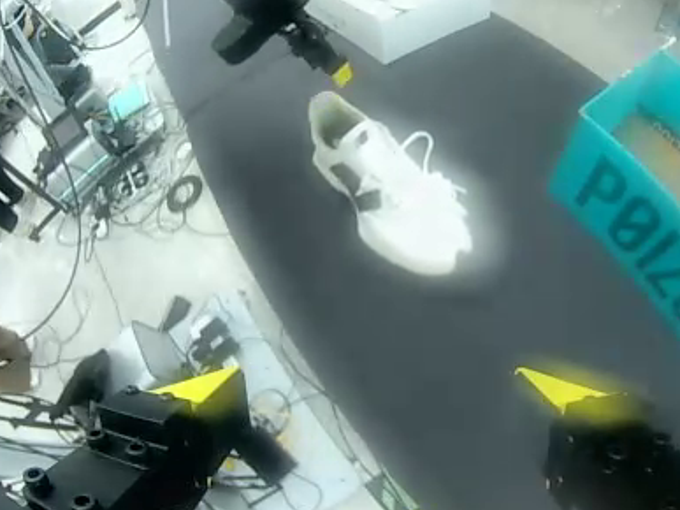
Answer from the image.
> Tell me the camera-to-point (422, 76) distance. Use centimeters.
59.6 cm
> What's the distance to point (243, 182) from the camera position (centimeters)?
58.1 cm
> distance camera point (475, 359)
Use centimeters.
40.4 cm
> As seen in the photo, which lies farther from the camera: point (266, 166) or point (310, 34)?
point (266, 166)
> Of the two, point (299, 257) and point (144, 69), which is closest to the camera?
point (299, 257)
